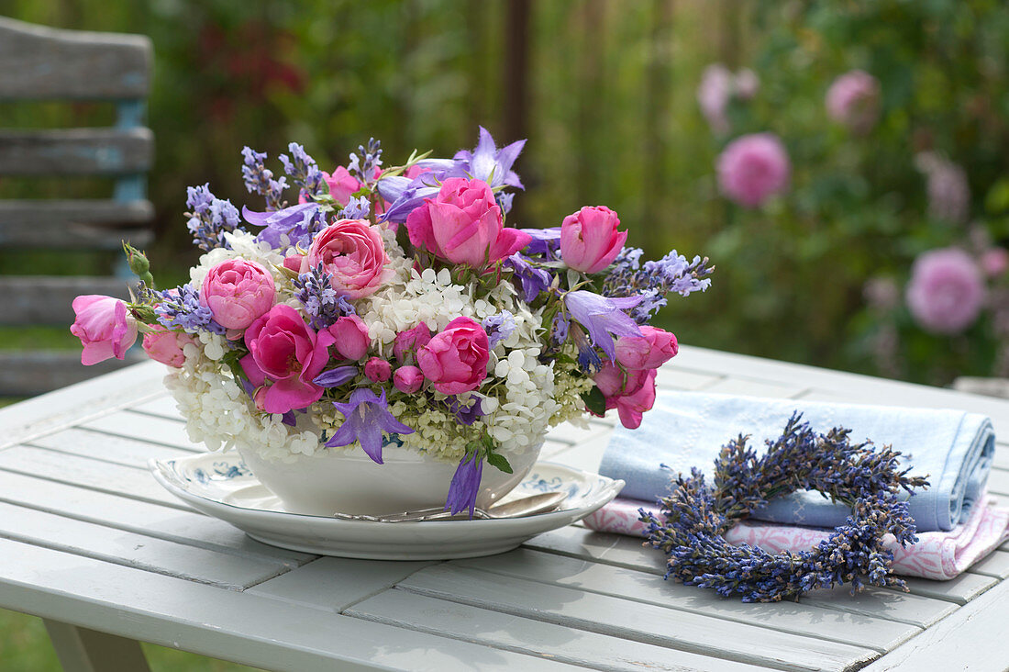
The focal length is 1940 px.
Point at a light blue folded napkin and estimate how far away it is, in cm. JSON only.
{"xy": [766, 419], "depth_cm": 119.9}
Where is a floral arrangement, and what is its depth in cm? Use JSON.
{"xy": [399, 315], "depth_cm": 98.1}
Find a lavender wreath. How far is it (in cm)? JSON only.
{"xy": [770, 482], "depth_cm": 108.8}
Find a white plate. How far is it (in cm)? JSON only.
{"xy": [363, 538], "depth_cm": 103.3}
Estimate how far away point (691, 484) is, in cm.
108.7
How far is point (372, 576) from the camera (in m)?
1.04
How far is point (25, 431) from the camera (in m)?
1.29
